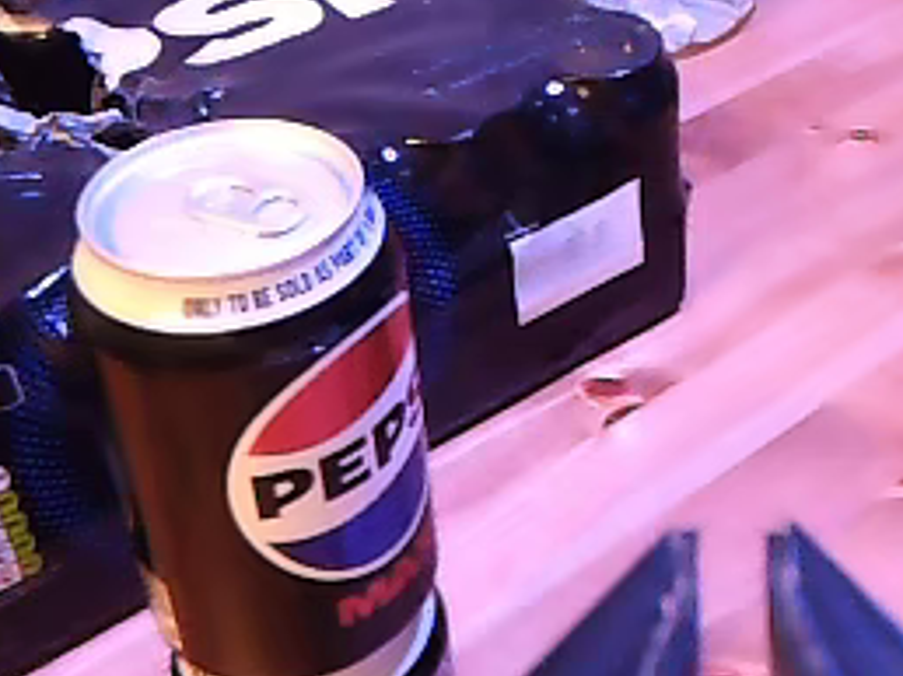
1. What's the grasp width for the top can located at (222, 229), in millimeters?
about 56 millimeters
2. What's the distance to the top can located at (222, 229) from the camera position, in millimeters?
about 303 millimeters
